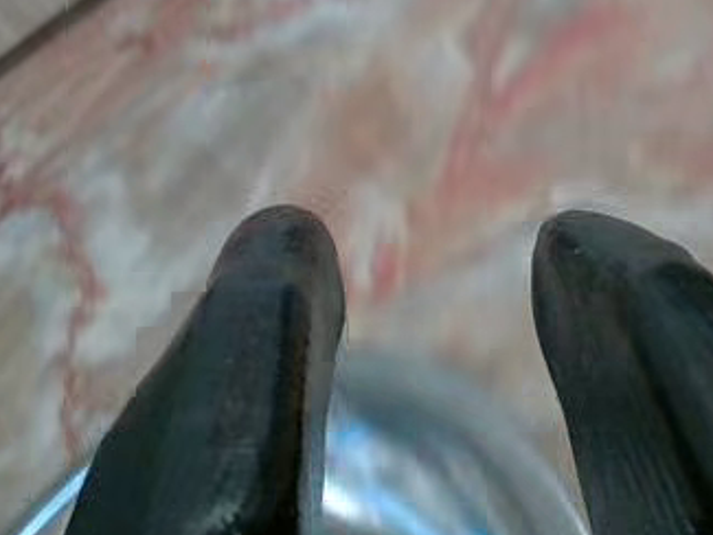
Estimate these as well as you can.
distance camera to point (242, 101) (inches):
17.9
distance camera to point (573, 400) (inches):
3.8
distance camera to point (521, 496) (inches):
6.9
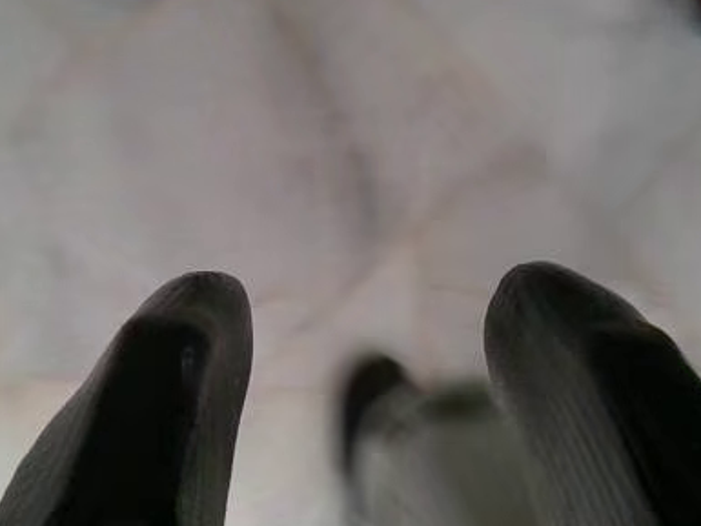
distance camera to point (277, 428) (inches):
24.8
distance camera to point (426, 115) (inches):
26.5
distance camera to point (306, 55) (inches):
26.2
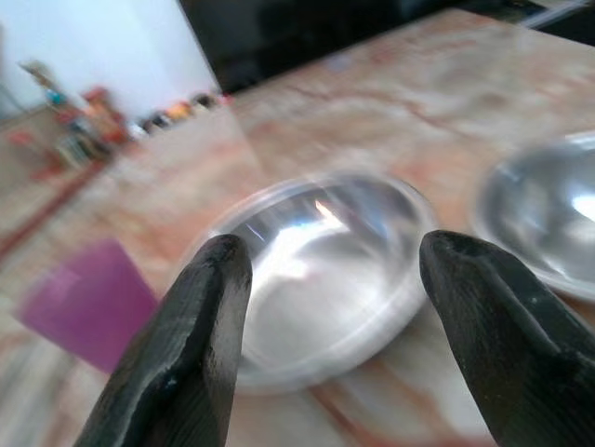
distance camera to point (145, 192) (inches):
22.7
distance camera to the small bowl @ (548, 228) (inches):
7.9
distance camera to point (309, 171) (inches):
16.2
